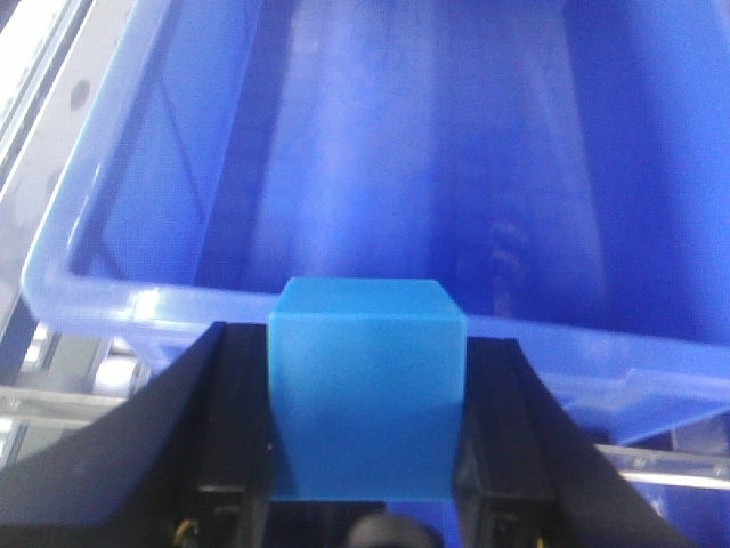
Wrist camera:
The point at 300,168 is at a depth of 456 millimeters.
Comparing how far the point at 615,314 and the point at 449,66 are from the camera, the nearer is the point at 615,314.
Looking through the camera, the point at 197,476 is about 79 millimeters away.
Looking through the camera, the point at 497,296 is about 419 millimeters away.
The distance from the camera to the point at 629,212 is 417 millimeters.
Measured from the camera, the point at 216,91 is 404 millimeters away.
